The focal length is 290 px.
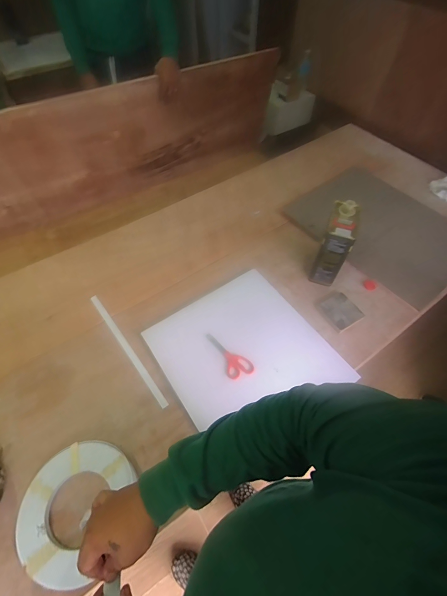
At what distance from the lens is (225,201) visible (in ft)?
4.51

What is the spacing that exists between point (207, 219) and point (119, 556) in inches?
45.43

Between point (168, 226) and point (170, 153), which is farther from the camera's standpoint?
point (170, 153)

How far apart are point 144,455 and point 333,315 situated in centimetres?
69.6

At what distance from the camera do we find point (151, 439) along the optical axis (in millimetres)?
760

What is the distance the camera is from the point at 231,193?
4.601ft

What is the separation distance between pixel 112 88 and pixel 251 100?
787 mm

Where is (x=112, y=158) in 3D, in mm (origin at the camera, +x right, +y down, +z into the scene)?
(-624, -782, 1608)

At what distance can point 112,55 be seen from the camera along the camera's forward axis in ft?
4.79

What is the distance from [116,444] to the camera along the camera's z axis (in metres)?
0.76

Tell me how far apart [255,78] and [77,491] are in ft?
6.42

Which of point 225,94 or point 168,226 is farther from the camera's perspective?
point 225,94

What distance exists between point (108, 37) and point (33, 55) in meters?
0.75

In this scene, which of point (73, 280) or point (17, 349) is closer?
point (17, 349)

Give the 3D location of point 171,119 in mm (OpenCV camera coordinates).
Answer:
(-270, -934, 1500)

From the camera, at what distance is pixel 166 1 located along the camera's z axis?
1.32m

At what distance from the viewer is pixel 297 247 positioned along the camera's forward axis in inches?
42.40

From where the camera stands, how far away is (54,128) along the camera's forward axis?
138.6 centimetres

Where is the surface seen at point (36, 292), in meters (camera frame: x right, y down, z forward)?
(-0.666, -0.019, 1.023)

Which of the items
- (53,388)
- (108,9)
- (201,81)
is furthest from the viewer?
(201,81)

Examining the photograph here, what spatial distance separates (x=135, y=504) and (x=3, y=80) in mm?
2335

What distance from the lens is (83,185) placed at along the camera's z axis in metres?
1.63

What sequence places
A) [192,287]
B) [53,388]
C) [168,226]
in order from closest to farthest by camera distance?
[53,388] → [192,287] → [168,226]
